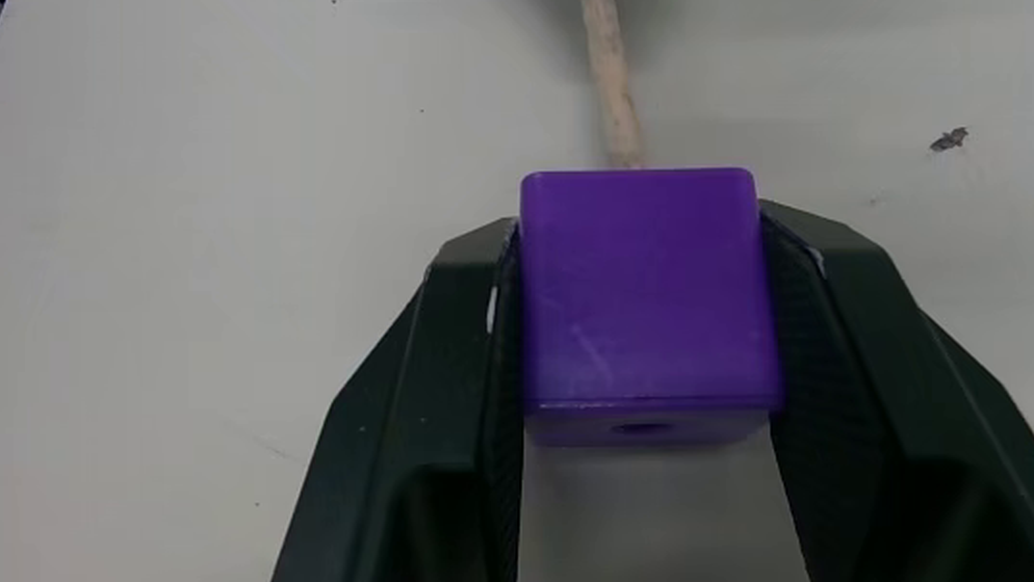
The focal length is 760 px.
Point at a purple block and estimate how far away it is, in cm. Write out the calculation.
Position in the image: (644, 282)
Opposite edges: (524, 310), (768, 304)
Size in pixels = sqrt((768 - 524)^2 + (310 - 304)^2) = 244 px
Actual size ≈ 2.6 cm
Depth = focal length * actual size / size in pixels = 760 * 2.6 / 244 = 8.1 cm
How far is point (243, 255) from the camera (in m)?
0.111
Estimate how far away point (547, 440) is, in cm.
9.1
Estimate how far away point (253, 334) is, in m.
0.105
